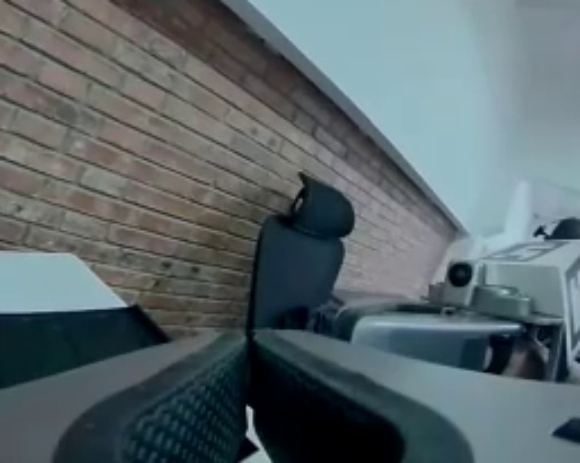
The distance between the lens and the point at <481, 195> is 103.3in.
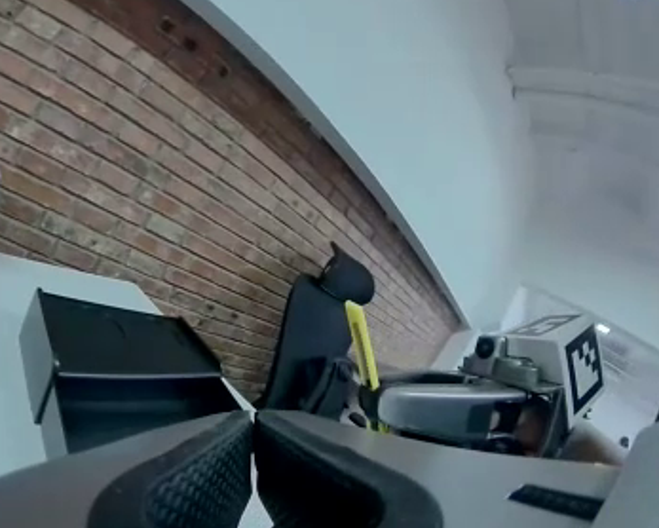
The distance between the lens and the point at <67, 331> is 8.4in.
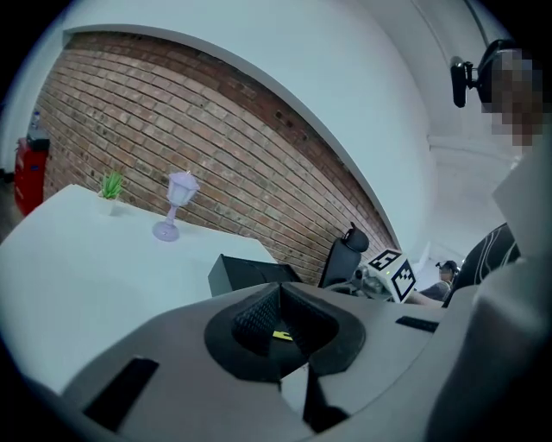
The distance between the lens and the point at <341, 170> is 31.5in.
